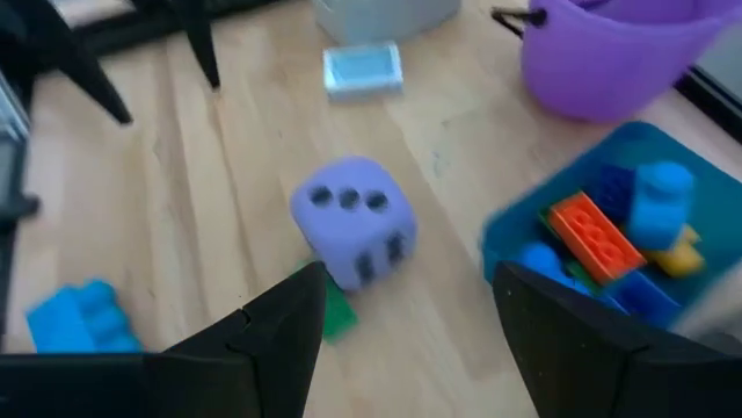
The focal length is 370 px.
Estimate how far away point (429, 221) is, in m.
0.356
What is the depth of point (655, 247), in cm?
28.9
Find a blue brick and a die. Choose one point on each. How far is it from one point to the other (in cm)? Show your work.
Blue brick: pixel (78, 323), depth ≈ 30.1 cm
Die: pixel (351, 208), depth ≈ 28.0 cm
Difference in the image plane ≈ 24.3 cm
Depth difference = 30.1 - 28.0 = 2.1 cm
Straight-line distance = sqrt(difference in the image plane^2 + depth difference^2) = sqrt(24.3^2 + 2.1^2) = 24.4 cm
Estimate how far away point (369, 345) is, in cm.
30.5
